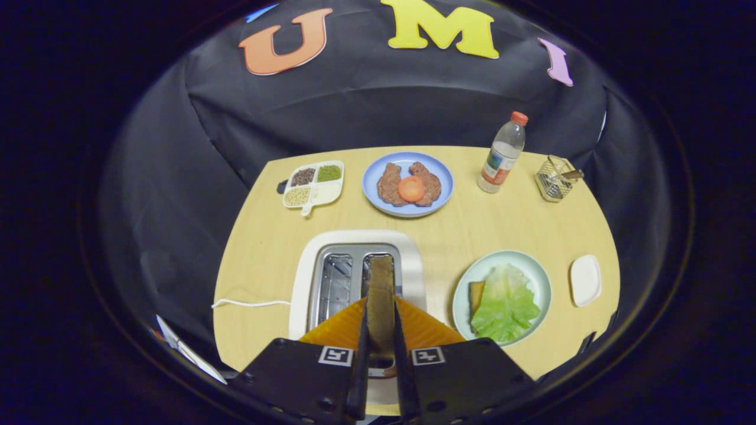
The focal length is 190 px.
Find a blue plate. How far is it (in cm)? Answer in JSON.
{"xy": [403, 158], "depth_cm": 47.5}
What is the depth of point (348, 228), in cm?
38.4
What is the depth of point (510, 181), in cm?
43.3
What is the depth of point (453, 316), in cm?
23.3
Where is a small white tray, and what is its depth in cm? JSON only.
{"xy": [326, 189], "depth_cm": 43.1}
